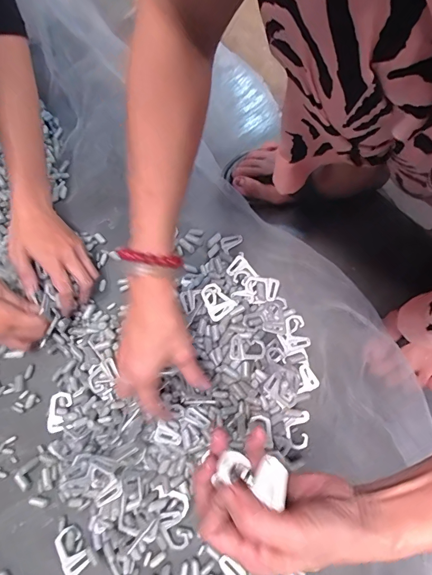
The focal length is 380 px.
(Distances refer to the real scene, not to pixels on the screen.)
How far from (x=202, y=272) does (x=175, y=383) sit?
0.15 m

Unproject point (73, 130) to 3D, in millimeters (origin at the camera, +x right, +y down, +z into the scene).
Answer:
(-207, -229, 560)

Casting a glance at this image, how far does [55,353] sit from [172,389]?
0.16 meters

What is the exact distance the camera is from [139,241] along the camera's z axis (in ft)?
1.06

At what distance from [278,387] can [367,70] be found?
336mm

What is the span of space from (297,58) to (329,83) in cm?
2.3

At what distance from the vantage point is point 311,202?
1.748ft

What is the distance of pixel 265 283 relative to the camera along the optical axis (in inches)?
19.28

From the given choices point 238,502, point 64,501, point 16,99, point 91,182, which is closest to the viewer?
point 238,502

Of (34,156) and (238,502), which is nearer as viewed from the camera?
(238,502)

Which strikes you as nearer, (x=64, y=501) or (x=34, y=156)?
(x=64, y=501)

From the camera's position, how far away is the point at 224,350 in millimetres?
450

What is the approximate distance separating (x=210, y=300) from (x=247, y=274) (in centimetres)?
6.7

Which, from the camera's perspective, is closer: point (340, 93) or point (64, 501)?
point (340, 93)

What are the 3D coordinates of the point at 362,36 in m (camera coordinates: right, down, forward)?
(0.068, -0.117, 0.179)

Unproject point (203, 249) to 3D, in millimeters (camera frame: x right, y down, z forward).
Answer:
(-17, -52, 520)

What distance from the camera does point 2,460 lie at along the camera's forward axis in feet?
1.41

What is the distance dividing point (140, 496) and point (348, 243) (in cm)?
40.3

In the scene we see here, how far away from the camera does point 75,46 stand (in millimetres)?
599

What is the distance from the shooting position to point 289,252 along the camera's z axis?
491mm

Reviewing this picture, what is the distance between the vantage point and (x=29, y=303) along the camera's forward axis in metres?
0.44

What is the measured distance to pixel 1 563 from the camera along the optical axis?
1.298 ft

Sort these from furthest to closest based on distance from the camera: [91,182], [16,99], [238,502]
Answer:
[91,182] > [16,99] > [238,502]
